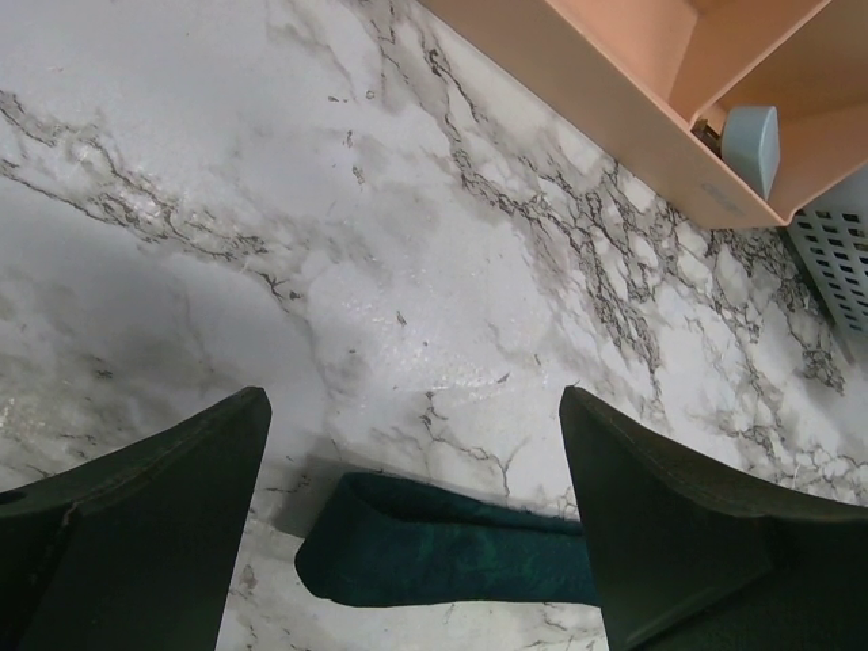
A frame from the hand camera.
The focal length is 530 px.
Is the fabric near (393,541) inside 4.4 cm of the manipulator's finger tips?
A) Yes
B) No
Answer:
B) No
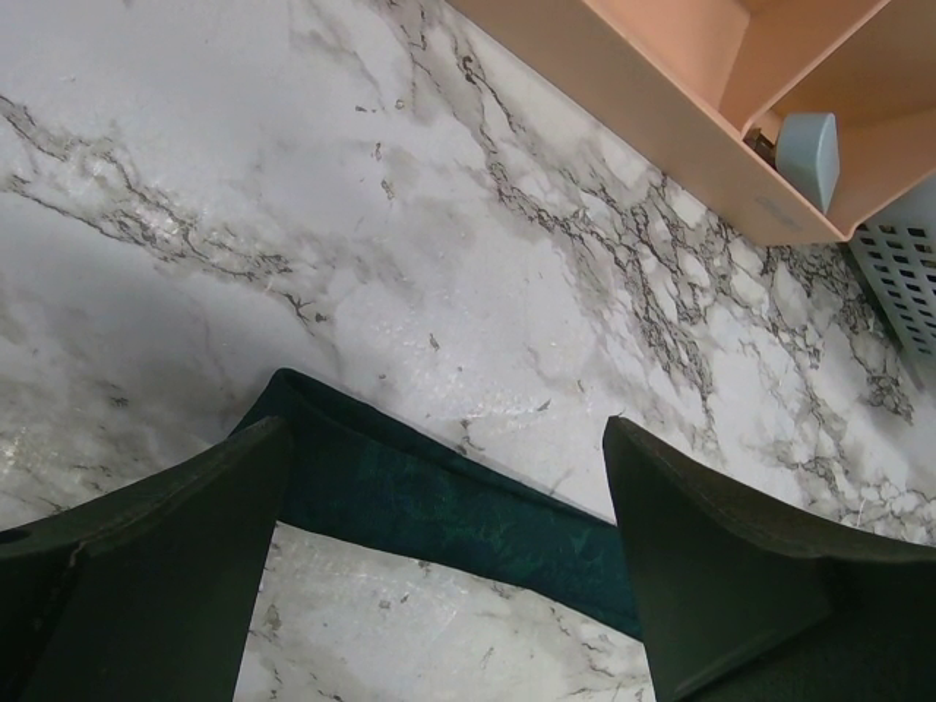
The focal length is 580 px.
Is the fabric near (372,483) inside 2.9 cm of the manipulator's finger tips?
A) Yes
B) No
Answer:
B) No
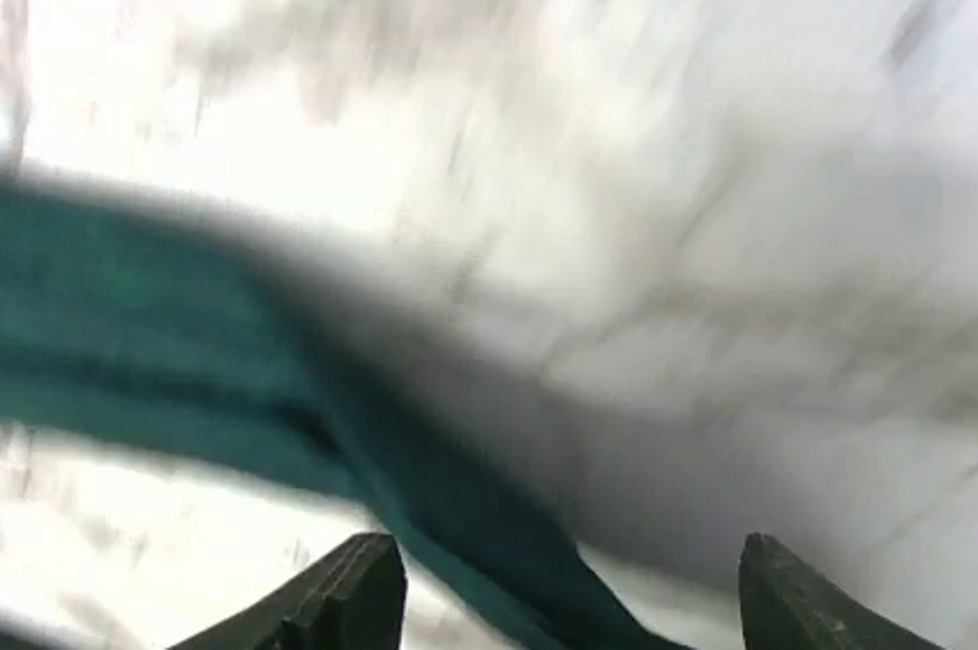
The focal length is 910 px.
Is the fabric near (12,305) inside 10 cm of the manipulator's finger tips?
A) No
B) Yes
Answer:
A) No
